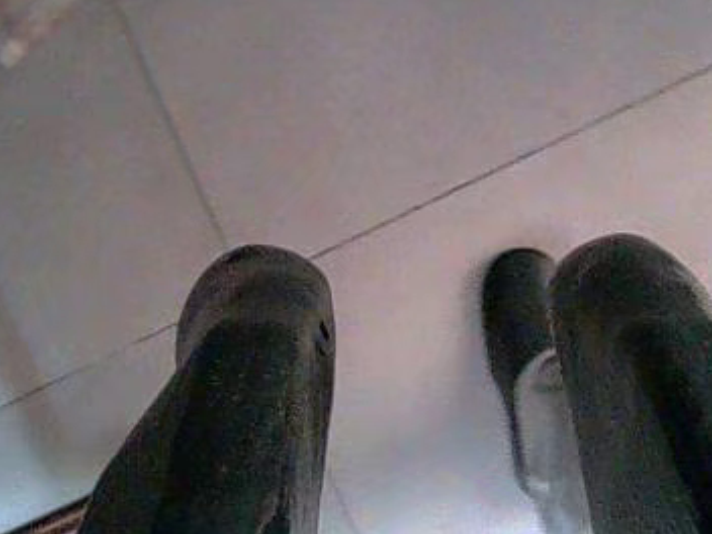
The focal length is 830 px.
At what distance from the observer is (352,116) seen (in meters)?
0.63

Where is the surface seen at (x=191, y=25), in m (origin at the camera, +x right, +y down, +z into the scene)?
(-0.130, -0.191, 0.654)

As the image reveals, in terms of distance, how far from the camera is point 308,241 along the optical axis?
0.64m

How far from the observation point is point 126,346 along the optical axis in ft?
2.20

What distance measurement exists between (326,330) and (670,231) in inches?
21.90

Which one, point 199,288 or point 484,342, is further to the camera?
point 484,342

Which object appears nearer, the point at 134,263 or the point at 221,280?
the point at 221,280

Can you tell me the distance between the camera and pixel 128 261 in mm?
668

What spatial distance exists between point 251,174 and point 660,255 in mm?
571

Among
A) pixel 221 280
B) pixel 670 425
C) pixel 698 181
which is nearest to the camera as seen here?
pixel 670 425

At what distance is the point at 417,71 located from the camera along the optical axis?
62.3 cm

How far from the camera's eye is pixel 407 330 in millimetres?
632

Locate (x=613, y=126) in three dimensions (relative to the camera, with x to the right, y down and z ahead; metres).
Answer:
(0.191, -0.104, 0.601)

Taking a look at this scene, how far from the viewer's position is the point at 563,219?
24.01 inches

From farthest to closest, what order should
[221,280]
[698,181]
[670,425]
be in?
[698,181]
[221,280]
[670,425]

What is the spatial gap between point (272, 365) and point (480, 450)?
0.58 meters

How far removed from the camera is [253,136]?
2.125 feet

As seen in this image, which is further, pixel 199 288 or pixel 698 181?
pixel 698 181

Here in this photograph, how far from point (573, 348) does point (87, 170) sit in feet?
2.08

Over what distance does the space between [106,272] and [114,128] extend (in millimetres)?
115

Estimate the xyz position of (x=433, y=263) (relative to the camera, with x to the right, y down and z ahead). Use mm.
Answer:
(59, -2, 627)

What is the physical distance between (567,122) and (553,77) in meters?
0.04

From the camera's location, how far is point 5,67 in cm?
67.9
